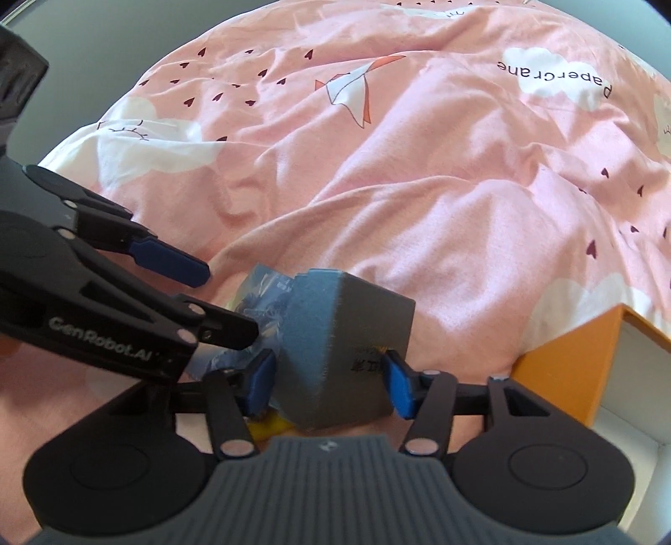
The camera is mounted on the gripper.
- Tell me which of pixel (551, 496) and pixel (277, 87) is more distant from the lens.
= pixel (277, 87)
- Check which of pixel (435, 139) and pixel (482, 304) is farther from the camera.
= pixel (435, 139)
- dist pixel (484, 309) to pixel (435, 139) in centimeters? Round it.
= 14
